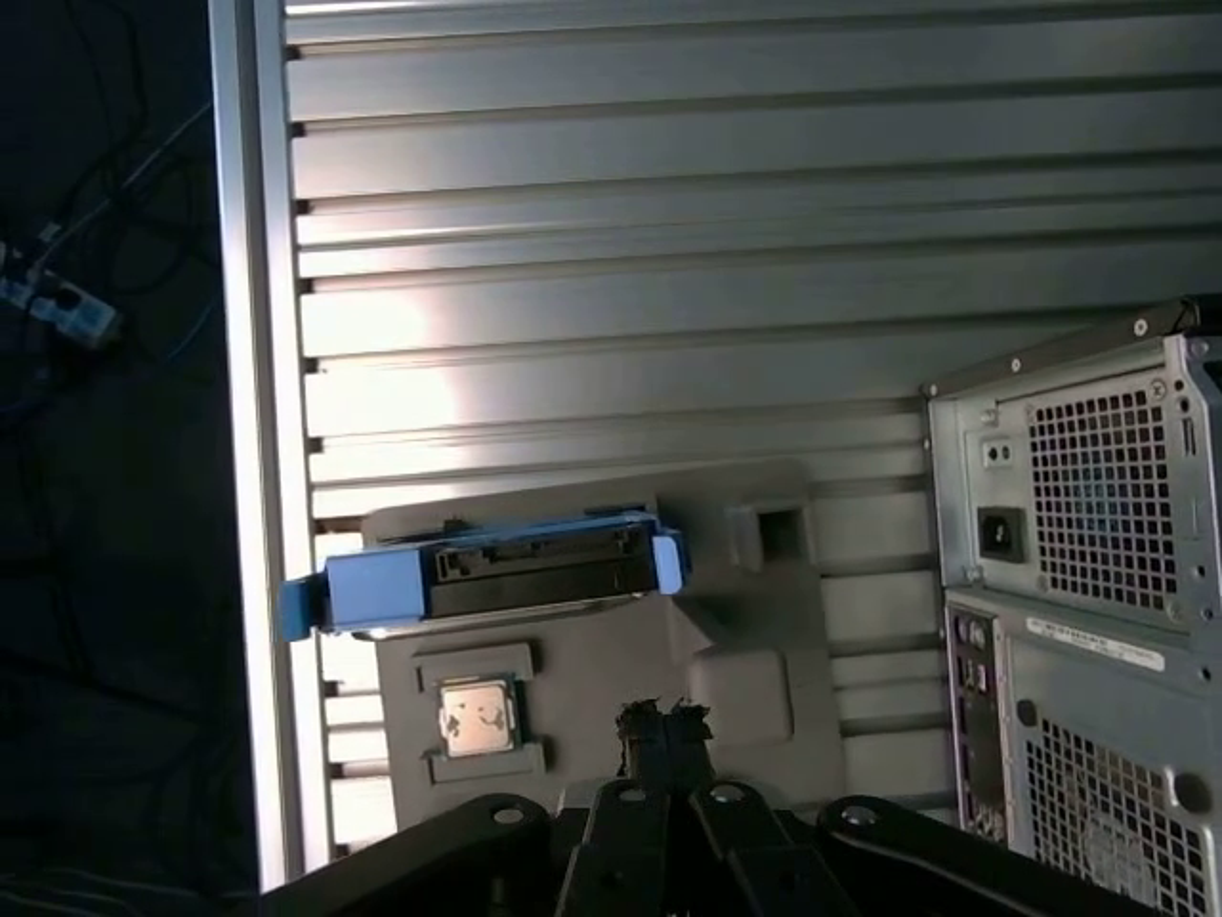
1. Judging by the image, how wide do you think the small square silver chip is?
0.038 metres
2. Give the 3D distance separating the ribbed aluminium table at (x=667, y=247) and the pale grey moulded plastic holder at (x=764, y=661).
0.225 metres
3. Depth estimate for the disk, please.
0.217 metres
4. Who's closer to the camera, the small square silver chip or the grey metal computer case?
the grey metal computer case
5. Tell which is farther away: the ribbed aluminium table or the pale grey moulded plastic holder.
the ribbed aluminium table
